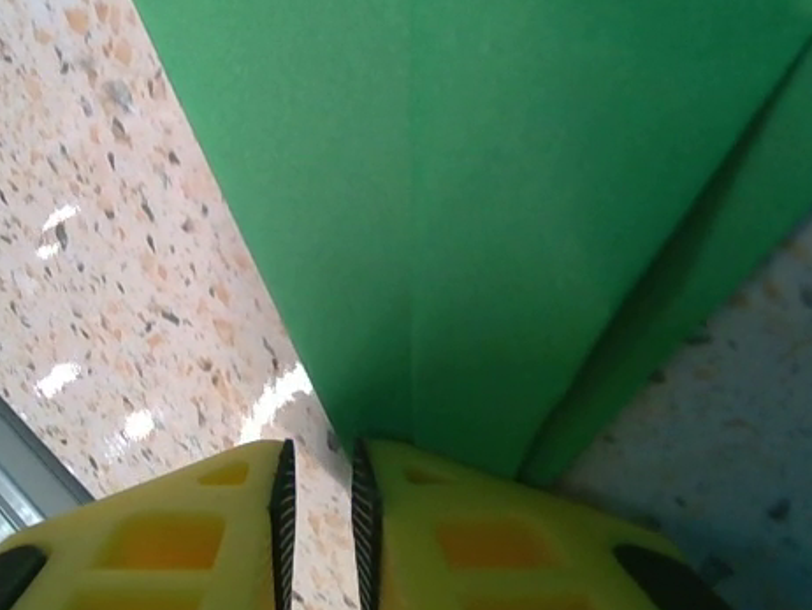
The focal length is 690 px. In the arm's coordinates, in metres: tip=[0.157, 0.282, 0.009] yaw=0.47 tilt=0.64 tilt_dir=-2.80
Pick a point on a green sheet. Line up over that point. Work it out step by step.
Green sheet: pixel (471, 34)
Going straight down, the gripper lands at: (344, 455)
Error right in the image ≈ 0.015 m
Error up in the image ≈ 0.058 m
Image right, in the arm's axes = (cos(yaw), sin(yaw)) = (cos(0.47), sin(0.47)) = (0.892, 0.453)
Image up, in the arm's axes = (-sin(yaw), cos(yaw)) = (-0.453, 0.892)
Move = error right × image right + error up × image up = 0.015 × (0.892, 0.453) + 0.058 × (-0.453, 0.892) = (-0.013, 0.059) m
New position = tip + move = (0.157, 0.282) + (-0.013, 0.059) = (0.144, 0.341) m
Length of the move = √((-0.013)² + 0.059²) = 0.060 m
Lined up before moving (within 0.02 m)? 0.060 ≥ 0.02, so no
